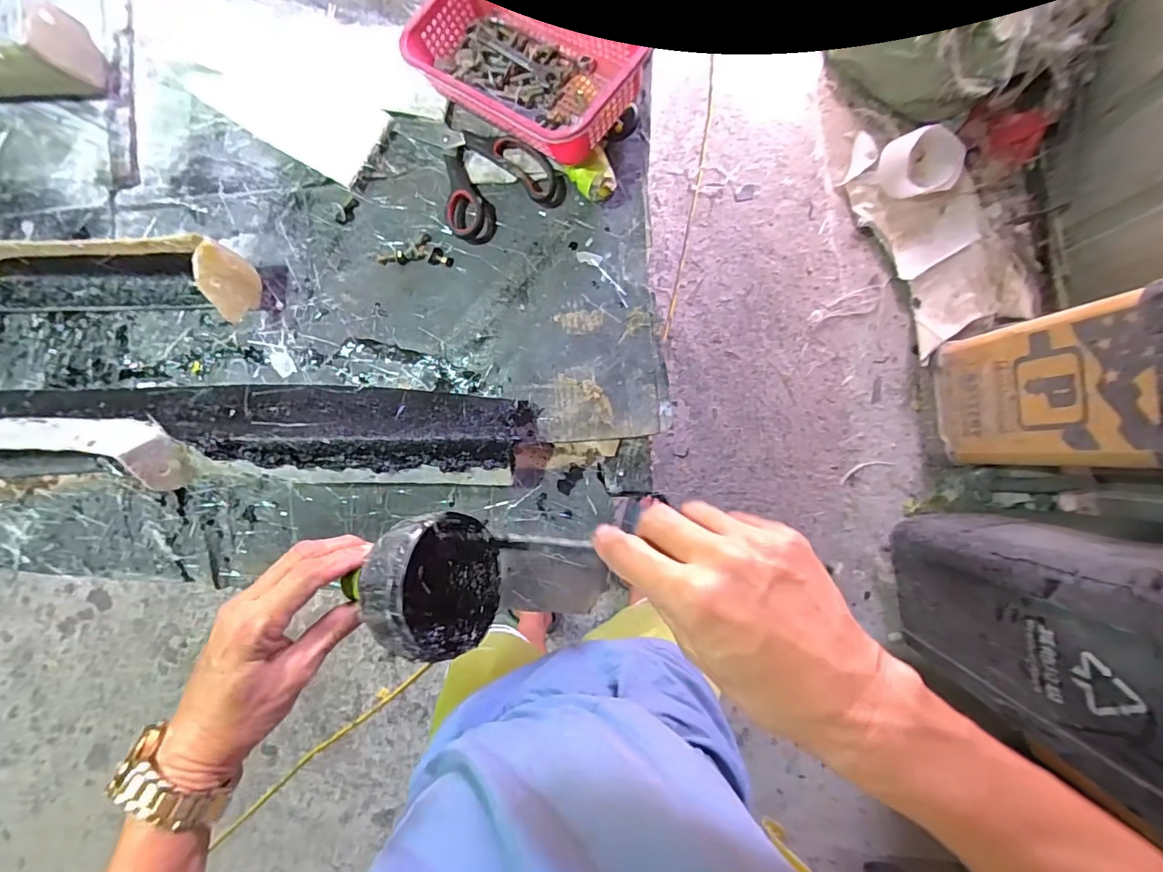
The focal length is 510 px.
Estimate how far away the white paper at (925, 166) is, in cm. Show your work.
Opposite edges: (877, 162), (964, 162)
Real size ~ 21.5 cm
Size in pixels = 964 - 877 = 87 px
Distance = focal length * real size / size in pixels = 510 * 21.5 / 87 = 126.0 cm
